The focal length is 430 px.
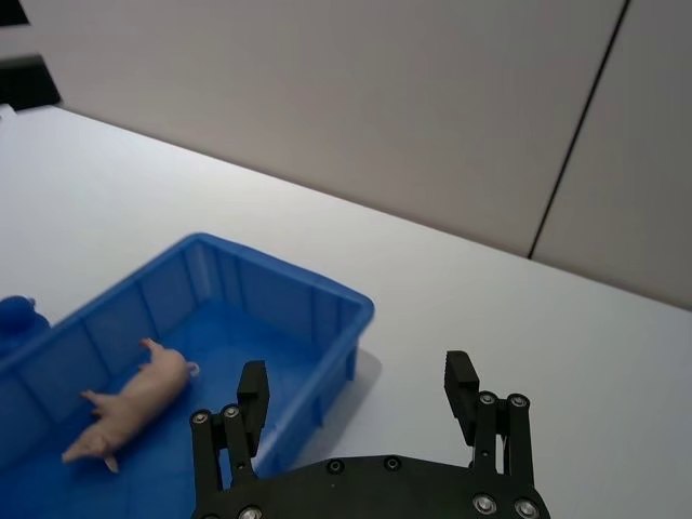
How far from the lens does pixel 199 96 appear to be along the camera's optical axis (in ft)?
1.938

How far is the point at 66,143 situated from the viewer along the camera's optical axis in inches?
25.72

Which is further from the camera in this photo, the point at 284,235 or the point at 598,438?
the point at 284,235

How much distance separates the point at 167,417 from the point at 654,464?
34.4 cm

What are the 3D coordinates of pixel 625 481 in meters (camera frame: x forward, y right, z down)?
(0.283, 0.189, 0.149)

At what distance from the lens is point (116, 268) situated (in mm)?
446

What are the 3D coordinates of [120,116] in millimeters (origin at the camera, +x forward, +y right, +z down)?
(701, -370, -239)

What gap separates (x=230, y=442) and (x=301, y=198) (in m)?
0.439

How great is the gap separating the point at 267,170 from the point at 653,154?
444 mm

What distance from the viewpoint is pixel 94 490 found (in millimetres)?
265

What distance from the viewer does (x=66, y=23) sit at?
2.118ft

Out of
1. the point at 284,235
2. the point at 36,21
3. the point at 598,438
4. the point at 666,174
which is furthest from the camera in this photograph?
the point at 36,21

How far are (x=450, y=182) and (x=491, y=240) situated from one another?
0.271 ft

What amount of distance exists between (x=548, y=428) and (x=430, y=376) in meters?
0.092

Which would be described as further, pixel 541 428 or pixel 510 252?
pixel 510 252

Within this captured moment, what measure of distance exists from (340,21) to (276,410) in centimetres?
38.6

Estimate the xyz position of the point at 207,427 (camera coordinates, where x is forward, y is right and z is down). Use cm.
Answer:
(14.2, -4.6, 5.6)

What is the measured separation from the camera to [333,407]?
32.0cm

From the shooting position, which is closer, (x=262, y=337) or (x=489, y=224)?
(x=262, y=337)

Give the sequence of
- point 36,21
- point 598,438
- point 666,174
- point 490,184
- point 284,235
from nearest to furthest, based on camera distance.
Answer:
point 598,438, point 666,174, point 490,184, point 284,235, point 36,21

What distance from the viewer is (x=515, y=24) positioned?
366mm

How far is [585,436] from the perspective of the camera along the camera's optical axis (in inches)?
12.12

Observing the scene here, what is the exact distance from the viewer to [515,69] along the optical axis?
38.4 cm
